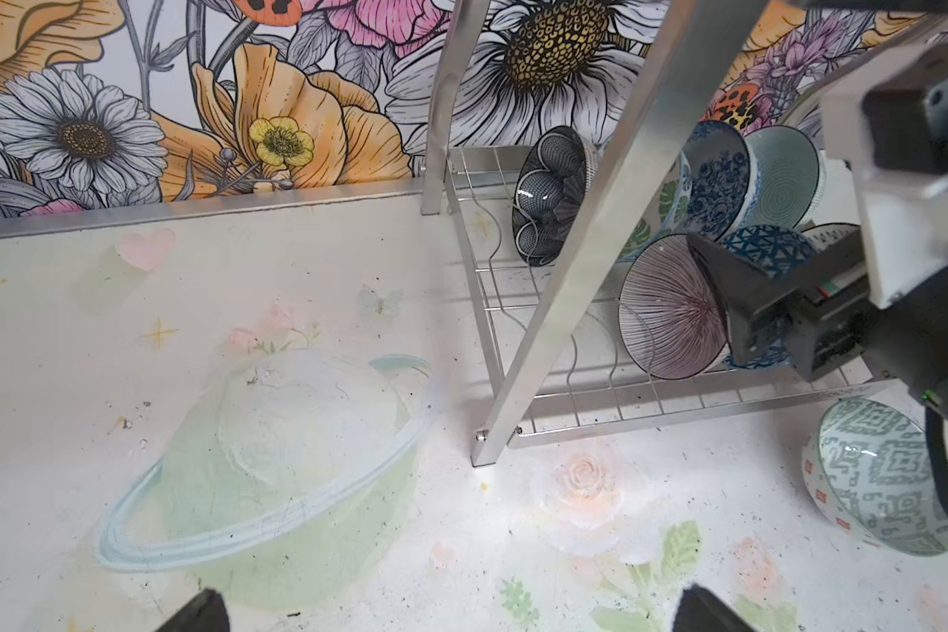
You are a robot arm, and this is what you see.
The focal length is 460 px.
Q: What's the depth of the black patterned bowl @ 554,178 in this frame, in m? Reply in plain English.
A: Relative to the camera, the black patterned bowl @ 554,178 sits at a depth of 0.454 meters.
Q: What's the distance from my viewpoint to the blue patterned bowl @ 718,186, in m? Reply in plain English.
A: Along the camera's viewing axis, the blue patterned bowl @ 718,186 is 0.472 meters out.
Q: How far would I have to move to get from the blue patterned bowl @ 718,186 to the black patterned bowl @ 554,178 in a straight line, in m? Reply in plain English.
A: The segment joining the blue patterned bowl @ 718,186 and the black patterned bowl @ 554,178 has a length of 0.173 meters.
